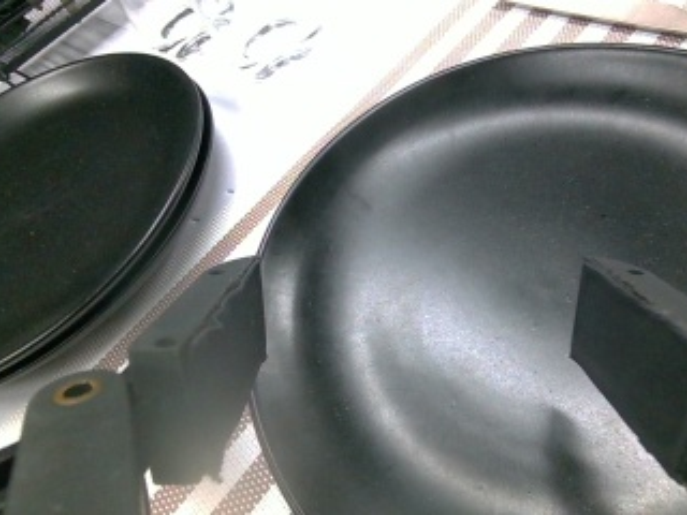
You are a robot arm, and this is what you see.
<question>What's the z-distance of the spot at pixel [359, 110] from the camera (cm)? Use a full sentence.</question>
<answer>Relative to the camera, the spot at pixel [359, 110] sits at a depth of 24.8 centimetres.</answer>
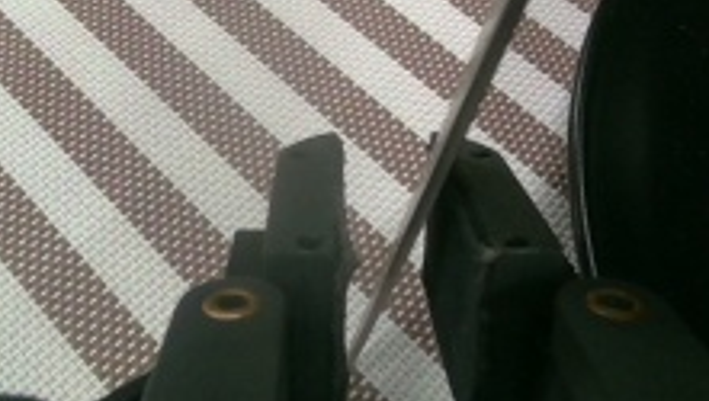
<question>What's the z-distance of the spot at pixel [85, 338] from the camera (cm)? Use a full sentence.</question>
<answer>Relative to the camera, the spot at pixel [85, 338] sits at a depth of 12.7 centimetres.</answer>
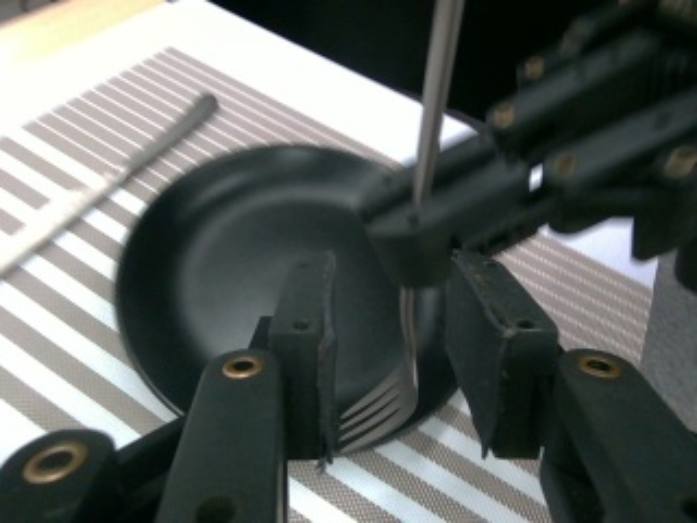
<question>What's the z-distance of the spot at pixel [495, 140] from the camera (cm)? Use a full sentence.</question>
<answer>Relative to the camera, the spot at pixel [495, 140] sits at a depth of 13.4 centimetres.</answer>
